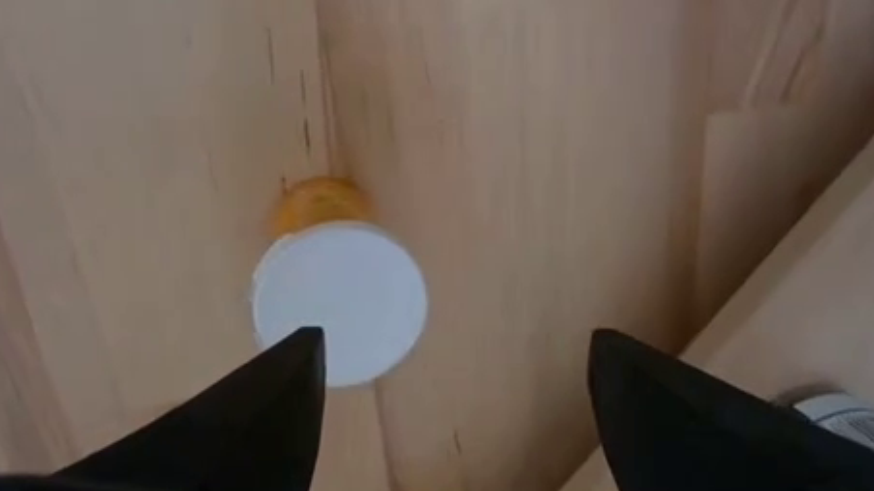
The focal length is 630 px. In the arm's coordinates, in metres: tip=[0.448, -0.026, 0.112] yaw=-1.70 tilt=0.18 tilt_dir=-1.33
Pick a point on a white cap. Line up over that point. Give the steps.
White cap: pixel (337, 296)
Going straight down, the gripper lands at: (417, 270)
Offset right in the image ≈ -0.020 m
Offset up in the image ≈ -0.006 m
Image right, in the arm's axes = (cos(yaw), sin(yaw)) = (cos(-1.70), sin(-1.70)) = (-0.129, -0.992)
Image up, in the arm's axes = (-sin(yaw), cos(yaw)) = (0.992, -0.129)
Move = offset right × image right + offset up × image up = -0.020 × (-0.129, -0.992) + (-0.006) × (0.992, -0.129) = (-0.003, 0.021) m
Target = tip + move = (0.448, -0.026) + (-0.003, 0.021) = (0.445, -0.005) m
Length of the move = √((-0.003)² + 0.021²) = 0.021 m
Lined up to begin with (within 0.02 m)? 0.021 ≥ 0.02, so no
